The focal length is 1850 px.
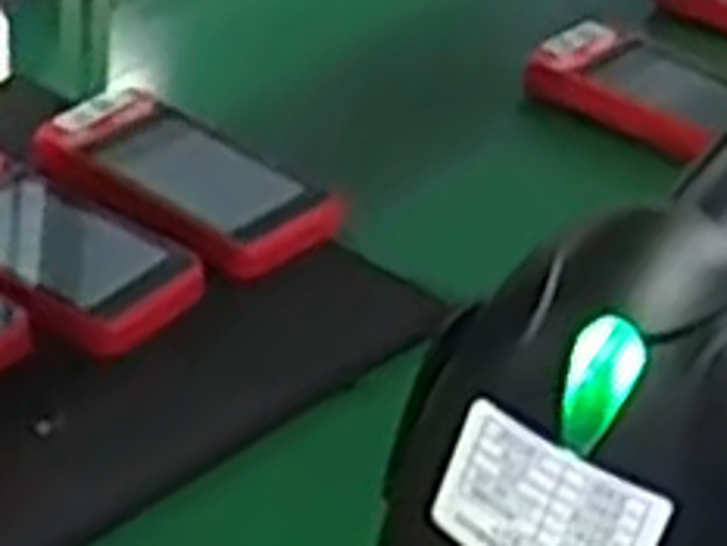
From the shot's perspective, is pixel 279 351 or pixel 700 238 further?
pixel 279 351

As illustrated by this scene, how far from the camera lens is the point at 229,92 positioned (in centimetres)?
107.0

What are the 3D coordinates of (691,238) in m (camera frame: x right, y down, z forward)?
(0.054, -0.006, 0.314)

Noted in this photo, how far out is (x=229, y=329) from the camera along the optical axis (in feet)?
2.265

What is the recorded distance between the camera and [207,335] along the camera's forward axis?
686 mm

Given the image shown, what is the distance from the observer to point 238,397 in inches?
26.25

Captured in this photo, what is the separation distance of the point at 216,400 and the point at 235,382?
0.46 inches

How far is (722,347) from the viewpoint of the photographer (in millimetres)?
312

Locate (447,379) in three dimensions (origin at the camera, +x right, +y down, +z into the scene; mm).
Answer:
(16, 20, 345)

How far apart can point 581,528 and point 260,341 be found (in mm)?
383

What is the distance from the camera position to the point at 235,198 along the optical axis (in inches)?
29.60

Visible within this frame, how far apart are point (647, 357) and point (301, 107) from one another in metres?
0.756

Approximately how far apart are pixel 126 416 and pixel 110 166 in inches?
5.62

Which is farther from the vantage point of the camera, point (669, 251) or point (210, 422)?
point (210, 422)

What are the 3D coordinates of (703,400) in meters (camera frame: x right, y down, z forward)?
(0.056, 0.021, 0.312)

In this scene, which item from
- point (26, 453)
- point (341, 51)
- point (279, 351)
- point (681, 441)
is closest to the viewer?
point (681, 441)

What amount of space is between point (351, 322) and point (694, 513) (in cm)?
39.1

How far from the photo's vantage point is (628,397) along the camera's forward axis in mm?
309

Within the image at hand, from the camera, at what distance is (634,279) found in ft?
1.047

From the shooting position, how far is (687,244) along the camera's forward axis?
31.4 cm

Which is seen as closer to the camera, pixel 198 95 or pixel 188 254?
pixel 188 254

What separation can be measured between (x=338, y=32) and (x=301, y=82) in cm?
5.2

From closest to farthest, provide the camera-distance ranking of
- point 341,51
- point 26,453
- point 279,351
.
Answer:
point 26,453 < point 279,351 < point 341,51
